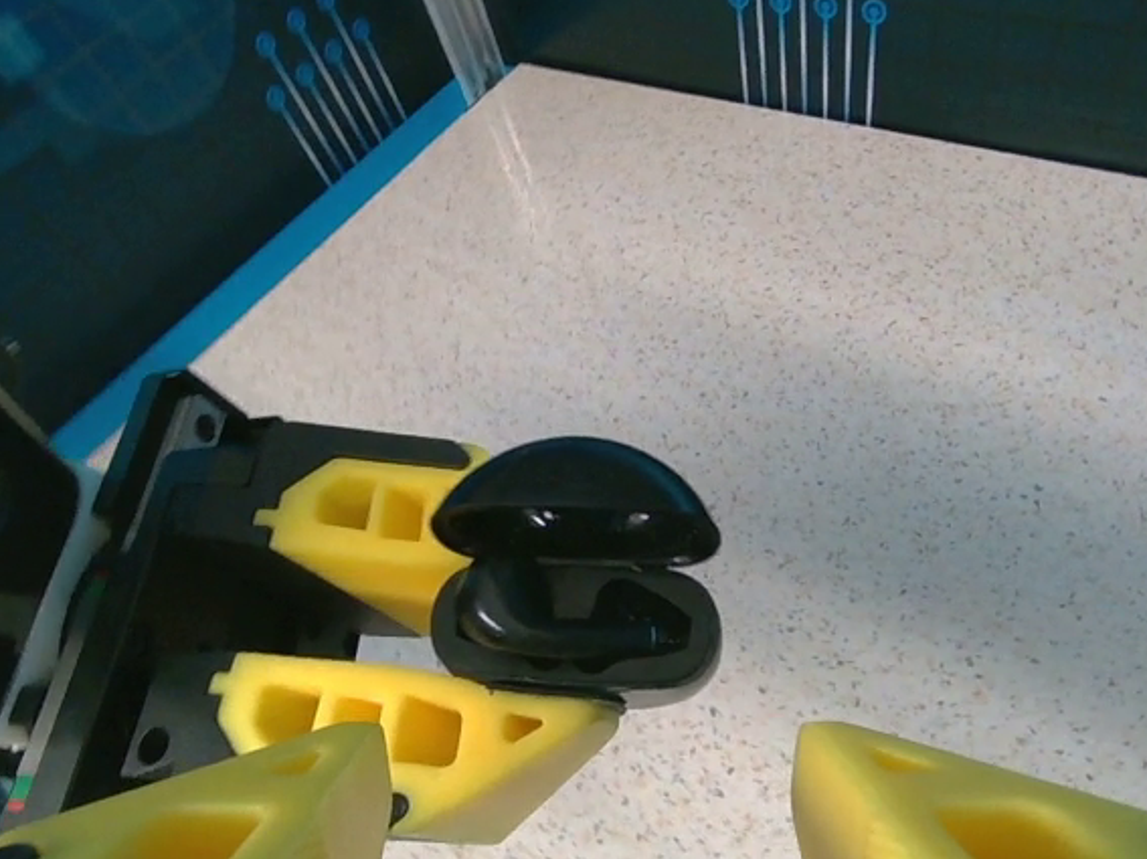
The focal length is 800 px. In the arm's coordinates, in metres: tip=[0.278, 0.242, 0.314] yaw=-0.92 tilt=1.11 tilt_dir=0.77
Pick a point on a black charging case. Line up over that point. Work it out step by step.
Black charging case: at (579, 504)
Where the gripper would land: below the picture
Gap right in the picture ≈ -0.003 m
Gap up in the picture ≈ 0.041 m
Picture right, in the arm's axes = (cos(yaw), sin(yaw)) = (cos(-0.92), sin(-0.92)) = (0.606, -0.796)
Picture up, in the arm's axes = (-sin(yaw), cos(yaw)) = (0.796, 0.606)
Move = gap right × picture right + gap up × picture up = -0.003 × (0.606, -0.796) + 0.041 × (0.796, 0.606) = (0.031, 0.027) m
New position = tip + move = (0.278, 0.242) + (0.031, 0.027) = (0.309, 0.269) m
Distance to move = √(0.031² + 0.027²) = 0.041 m
Lined up already (within 0.02 m)? 0.041 ≥ 0.02, so no
